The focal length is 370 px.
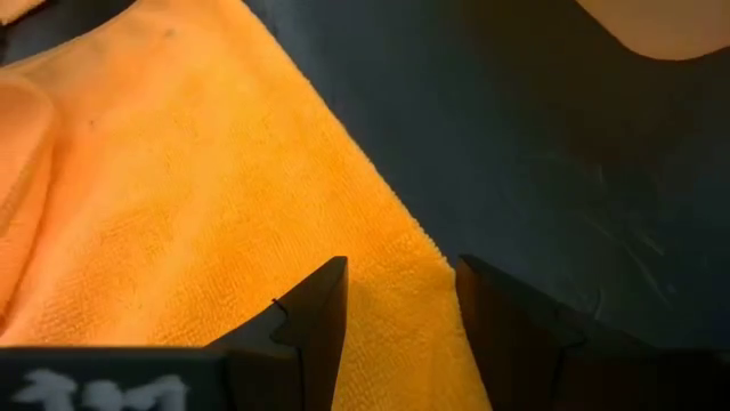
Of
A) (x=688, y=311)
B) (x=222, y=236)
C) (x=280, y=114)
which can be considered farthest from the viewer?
(x=280, y=114)

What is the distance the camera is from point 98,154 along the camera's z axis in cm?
16.1

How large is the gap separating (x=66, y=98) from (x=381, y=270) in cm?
18.3

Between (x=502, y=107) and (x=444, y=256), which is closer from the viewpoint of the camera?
(x=444, y=256)

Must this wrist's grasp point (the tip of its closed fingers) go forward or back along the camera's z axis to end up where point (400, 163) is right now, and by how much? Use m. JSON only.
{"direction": "forward", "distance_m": 0.029}

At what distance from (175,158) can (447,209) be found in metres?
0.11

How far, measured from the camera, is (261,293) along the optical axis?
12.0 centimetres

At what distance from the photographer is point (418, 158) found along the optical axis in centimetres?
13.8

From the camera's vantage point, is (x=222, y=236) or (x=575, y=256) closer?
(x=575, y=256)

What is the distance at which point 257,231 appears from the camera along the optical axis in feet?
0.43

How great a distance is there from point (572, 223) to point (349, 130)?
0.286 ft

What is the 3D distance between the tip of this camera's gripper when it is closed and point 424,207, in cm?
2.8

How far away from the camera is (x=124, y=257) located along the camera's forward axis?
13.4 centimetres

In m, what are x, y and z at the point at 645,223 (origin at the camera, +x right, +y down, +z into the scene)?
(0.085, 0.005, 0.111)

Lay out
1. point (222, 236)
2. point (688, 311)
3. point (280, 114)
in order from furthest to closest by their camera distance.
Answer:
point (280, 114) → point (222, 236) → point (688, 311)

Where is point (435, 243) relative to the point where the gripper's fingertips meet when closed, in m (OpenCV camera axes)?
(0.012, -0.007, 0.011)

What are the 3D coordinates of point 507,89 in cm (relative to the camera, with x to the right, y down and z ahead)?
(5.6, -4.6, 14.4)

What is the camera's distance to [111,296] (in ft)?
0.42

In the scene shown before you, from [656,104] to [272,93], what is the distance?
0.484 feet

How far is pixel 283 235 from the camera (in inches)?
5.04

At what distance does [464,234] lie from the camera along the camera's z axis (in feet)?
0.40

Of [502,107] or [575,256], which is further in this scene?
[502,107]

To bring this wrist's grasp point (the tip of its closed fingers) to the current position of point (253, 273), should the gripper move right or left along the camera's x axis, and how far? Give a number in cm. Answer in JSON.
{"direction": "left", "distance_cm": 4.8}

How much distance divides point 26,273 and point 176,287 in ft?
0.22

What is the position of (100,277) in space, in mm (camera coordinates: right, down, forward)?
(-95, 25, 132)

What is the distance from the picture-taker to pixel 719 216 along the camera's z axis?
10.9 centimetres

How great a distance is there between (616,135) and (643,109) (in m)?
0.02
